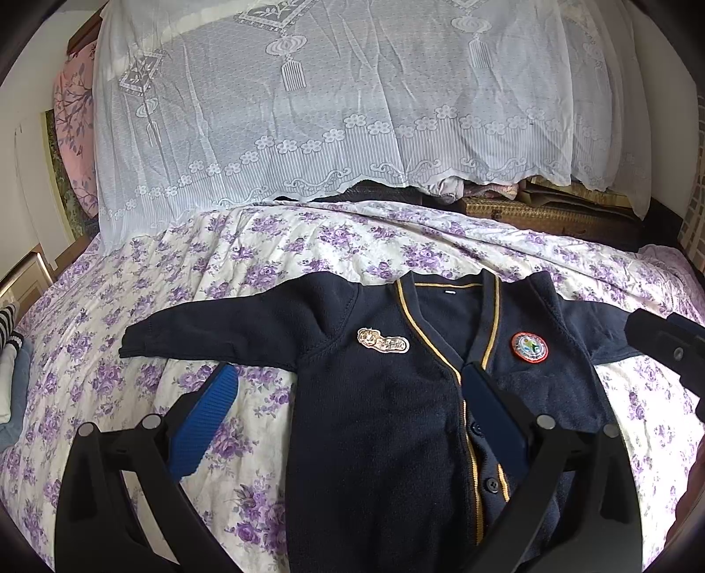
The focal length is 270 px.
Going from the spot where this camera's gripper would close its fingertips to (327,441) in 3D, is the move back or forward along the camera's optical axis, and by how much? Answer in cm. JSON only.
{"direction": "forward", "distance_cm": 6.5}

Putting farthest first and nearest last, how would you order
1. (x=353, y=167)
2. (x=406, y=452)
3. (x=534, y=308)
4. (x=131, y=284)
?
1. (x=353, y=167)
2. (x=131, y=284)
3. (x=534, y=308)
4. (x=406, y=452)

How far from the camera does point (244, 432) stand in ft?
0.653

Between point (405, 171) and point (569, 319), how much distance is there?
493 millimetres

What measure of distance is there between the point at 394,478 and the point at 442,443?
0.050 m

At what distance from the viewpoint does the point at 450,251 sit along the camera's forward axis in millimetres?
423

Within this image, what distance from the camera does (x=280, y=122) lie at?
0.548m

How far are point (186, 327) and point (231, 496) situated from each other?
0.226m

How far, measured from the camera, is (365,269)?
408mm

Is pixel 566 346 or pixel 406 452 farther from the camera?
pixel 566 346

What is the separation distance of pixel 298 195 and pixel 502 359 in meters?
0.603

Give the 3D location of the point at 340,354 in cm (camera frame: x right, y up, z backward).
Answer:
(-0.9, -6.6, -26.9)

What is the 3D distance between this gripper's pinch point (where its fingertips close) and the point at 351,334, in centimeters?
16.2

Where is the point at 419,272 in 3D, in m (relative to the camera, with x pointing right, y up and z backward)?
(0.108, 0.026, -0.405)

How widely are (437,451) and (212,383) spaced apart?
178 millimetres

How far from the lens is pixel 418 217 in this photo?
1.538 feet

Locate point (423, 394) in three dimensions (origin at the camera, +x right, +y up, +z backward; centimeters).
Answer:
(6.8, -9.6, -22.6)

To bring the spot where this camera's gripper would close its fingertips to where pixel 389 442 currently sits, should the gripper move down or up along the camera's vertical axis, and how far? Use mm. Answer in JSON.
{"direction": "down", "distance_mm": 89}

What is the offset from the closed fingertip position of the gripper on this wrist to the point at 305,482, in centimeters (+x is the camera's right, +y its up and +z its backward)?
(-3.4, -11.4, -3.6)

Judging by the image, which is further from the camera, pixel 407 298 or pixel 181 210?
pixel 181 210

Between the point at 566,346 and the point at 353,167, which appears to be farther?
the point at 353,167

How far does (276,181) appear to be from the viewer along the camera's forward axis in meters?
0.644

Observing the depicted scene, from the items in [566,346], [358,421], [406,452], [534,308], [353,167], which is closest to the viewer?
[406,452]

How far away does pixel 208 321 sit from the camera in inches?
12.33

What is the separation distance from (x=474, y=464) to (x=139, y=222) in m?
0.937

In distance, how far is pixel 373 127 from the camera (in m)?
0.549

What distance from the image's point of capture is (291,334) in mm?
292
